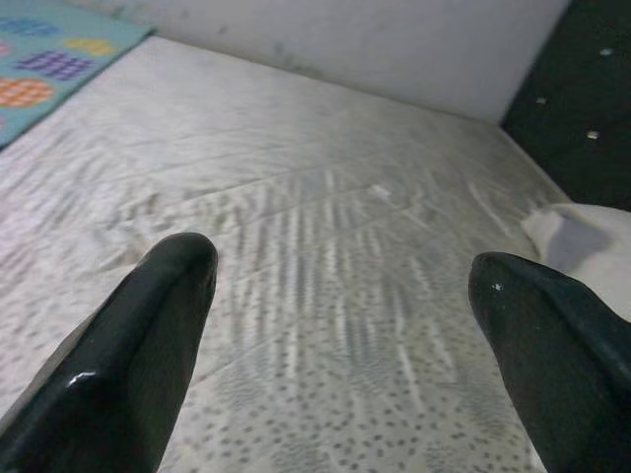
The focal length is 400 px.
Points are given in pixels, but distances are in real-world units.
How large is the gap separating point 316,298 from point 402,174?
1.580 ft

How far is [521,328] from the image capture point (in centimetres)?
8.1

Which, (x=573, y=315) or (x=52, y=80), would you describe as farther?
(x=52, y=80)

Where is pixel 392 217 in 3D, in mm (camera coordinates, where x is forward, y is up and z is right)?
(773, 39, 139)

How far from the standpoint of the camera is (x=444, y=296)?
63.2cm

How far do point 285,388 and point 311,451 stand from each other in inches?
2.72

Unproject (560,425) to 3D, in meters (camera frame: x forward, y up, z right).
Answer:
(0.069, -0.032, 0.041)

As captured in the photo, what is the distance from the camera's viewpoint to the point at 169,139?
77.6 centimetres

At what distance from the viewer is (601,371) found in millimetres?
61

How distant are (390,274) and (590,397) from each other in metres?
0.58

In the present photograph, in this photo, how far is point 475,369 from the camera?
532 mm

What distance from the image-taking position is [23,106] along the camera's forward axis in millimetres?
720

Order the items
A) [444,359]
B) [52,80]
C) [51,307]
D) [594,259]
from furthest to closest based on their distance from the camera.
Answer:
[52,80] → [594,259] → [444,359] → [51,307]

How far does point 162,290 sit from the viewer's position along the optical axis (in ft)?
0.23

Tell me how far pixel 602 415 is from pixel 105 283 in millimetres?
520

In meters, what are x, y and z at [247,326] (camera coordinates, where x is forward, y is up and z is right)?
(0.486, -0.108, -0.087)

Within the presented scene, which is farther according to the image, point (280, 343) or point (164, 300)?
point (280, 343)

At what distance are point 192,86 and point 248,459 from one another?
89.3 centimetres

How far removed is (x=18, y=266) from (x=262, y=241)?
0.999ft

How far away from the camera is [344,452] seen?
399mm

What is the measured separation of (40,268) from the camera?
0.47 m

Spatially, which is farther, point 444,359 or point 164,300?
point 444,359

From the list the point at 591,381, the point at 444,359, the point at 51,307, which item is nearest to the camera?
the point at 591,381
